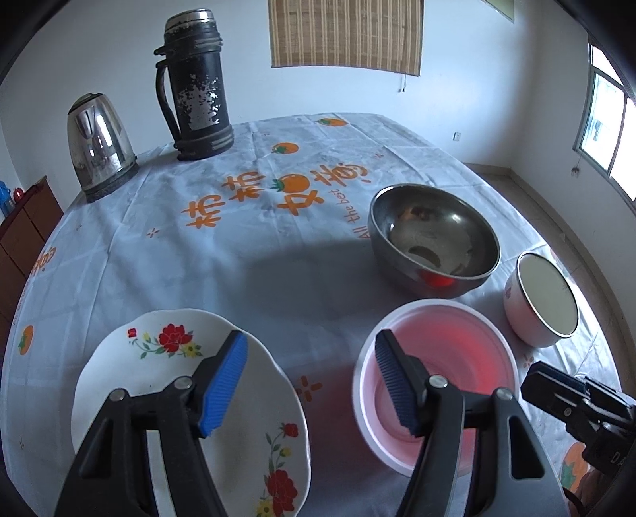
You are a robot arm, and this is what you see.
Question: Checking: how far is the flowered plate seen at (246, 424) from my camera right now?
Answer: 12.7 cm

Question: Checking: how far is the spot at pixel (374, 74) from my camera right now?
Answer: 135.1 cm

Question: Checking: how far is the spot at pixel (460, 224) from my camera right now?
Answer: 21.2 cm

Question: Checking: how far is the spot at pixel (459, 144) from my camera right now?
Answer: 193.1 cm

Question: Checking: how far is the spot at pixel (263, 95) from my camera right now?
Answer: 134.5 cm

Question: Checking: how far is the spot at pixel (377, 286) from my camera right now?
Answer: 22.1 cm

